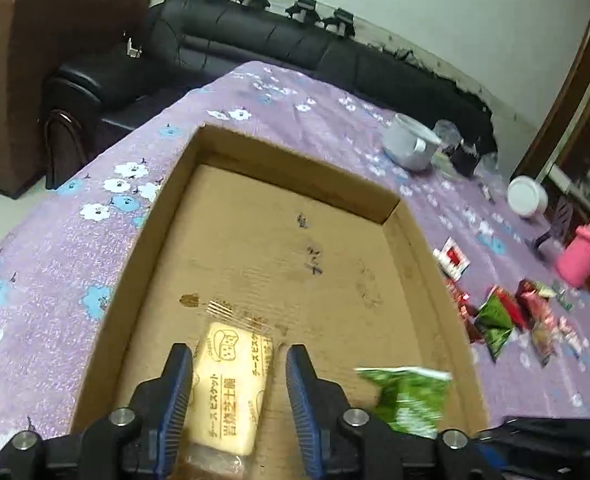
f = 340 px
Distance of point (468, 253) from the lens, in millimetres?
391 millimetres
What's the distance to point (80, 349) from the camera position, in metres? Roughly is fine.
0.13 metres
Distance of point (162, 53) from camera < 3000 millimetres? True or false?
True
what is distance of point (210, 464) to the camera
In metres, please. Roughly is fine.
0.11 metres
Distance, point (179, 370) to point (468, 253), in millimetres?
395 millimetres
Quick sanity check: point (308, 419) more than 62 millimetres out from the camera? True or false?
True
